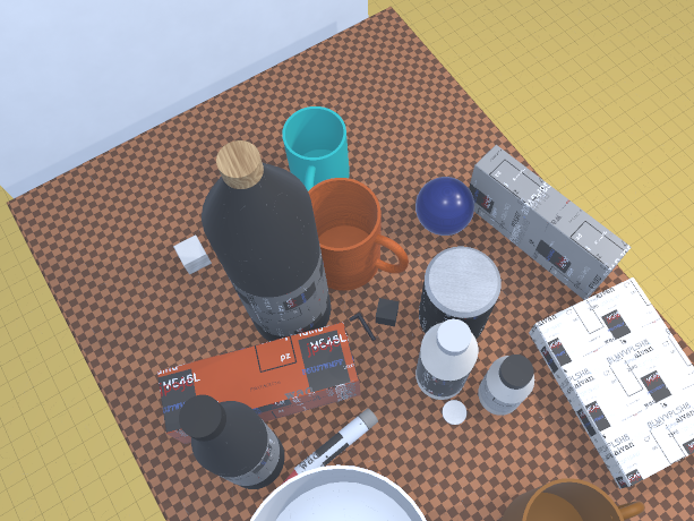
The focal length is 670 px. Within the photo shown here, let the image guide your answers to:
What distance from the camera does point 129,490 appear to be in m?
1.523

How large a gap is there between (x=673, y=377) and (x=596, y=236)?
0.538ft

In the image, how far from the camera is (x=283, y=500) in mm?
631

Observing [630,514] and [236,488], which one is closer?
[630,514]

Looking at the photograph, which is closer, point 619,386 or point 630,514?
point 630,514

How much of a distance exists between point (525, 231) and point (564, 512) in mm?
291

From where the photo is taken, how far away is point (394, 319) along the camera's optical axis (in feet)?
2.363

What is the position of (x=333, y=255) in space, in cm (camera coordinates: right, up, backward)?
(-1.3, 0.5, -67.2)

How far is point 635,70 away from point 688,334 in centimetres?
80.1

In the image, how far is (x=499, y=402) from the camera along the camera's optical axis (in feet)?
2.128

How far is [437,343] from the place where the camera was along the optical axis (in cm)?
59.4

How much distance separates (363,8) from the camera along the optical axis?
3.342 ft

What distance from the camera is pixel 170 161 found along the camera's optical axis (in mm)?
838

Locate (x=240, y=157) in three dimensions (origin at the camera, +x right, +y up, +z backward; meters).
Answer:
(-0.073, 0.071, -0.469)

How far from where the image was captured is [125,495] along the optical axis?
1.520m

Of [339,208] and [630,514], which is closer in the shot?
[630,514]

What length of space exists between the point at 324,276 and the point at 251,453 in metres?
0.186

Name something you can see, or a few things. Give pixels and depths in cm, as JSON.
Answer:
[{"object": "cube", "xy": [386, 312], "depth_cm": 72.4}, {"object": "box", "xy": [266, 377], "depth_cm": 65.5}, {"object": "bottle", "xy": [232, 441], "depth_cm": 52.5}]
